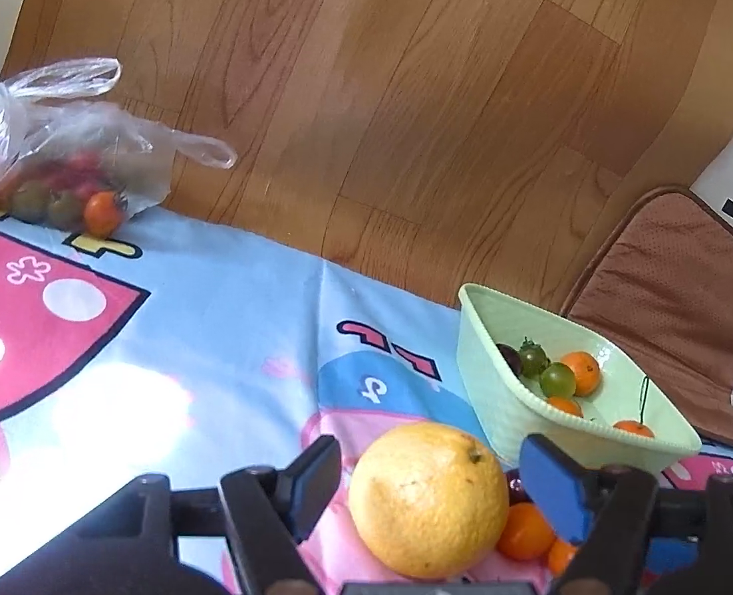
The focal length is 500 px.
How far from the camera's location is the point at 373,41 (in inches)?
16.09

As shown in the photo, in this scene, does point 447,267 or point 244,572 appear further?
point 447,267

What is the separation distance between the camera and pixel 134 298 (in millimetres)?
277

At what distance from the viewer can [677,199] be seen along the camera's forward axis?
477 mm

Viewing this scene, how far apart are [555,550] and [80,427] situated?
22.2cm

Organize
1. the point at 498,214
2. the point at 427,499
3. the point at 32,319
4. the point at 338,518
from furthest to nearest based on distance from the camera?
the point at 498,214, the point at 32,319, the point at 338,518, the point at 427,499

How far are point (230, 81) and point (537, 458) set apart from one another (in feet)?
1.412

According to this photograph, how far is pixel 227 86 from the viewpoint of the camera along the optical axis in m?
0.431

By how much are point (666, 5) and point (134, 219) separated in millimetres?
541

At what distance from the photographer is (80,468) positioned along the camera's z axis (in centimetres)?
16.4

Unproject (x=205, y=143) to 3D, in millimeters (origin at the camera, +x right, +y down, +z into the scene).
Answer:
(-142, -133, 401)

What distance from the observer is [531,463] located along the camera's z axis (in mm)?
129

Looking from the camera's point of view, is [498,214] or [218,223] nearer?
[218,223]

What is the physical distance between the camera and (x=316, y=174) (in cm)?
47.5

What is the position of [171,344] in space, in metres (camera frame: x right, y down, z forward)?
(-0.107, 0.024, 0.255)

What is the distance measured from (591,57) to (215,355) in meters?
0.418

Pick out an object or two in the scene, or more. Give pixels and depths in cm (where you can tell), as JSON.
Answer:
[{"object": "brown cushion", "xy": [677, 305], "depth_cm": 53.6}, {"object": "large yellow-orange citrus", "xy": [428, 499], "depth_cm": 16.7}, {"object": "pale green basket", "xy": [559, 426]}]

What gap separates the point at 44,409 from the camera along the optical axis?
0.179 metres
